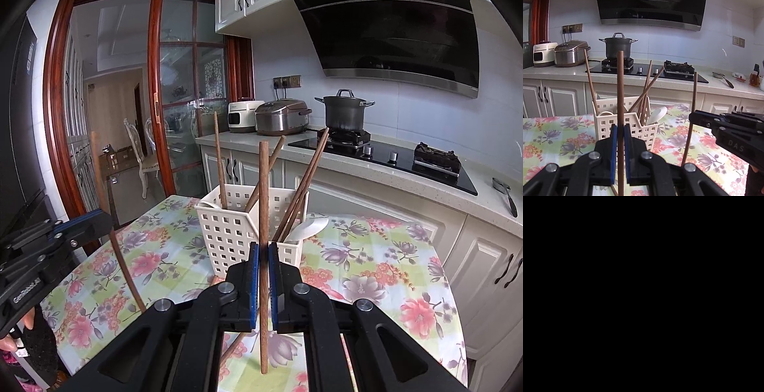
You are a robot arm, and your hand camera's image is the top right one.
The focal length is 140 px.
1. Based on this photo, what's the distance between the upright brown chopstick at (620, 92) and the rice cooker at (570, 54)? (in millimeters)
About 1064 millimeters.
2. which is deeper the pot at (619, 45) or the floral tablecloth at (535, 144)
The pot.
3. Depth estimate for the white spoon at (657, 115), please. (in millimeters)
About 340 millimeters.
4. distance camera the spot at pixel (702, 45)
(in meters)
About 1.22 meters.
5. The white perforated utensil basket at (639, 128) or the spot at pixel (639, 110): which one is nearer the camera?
The white perforated utensil basket at (639, 128).
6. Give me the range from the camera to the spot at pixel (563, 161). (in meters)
About 0.29 meters.
